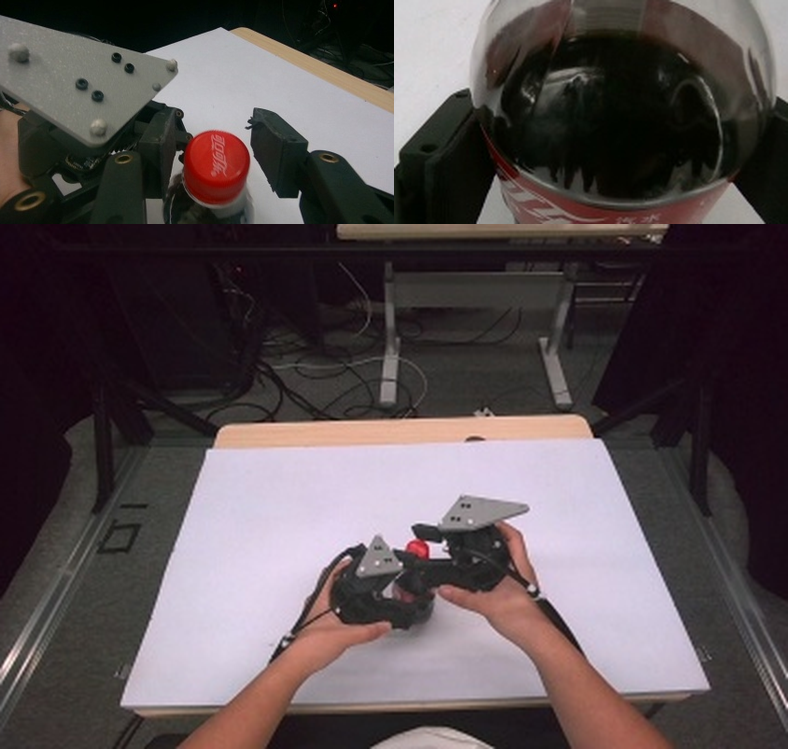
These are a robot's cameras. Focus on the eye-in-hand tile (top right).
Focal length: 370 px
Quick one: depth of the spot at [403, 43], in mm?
Looks like 227 millimeters.
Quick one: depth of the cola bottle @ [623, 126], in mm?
Looks like 68 millimeters.
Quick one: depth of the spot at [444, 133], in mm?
Looks like 81 millimeters.
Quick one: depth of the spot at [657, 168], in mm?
Looks like 70 millimeters.
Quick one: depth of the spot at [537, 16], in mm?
Looks like 71 millimeters.
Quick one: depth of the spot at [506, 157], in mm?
Looks like 76 millimeters.
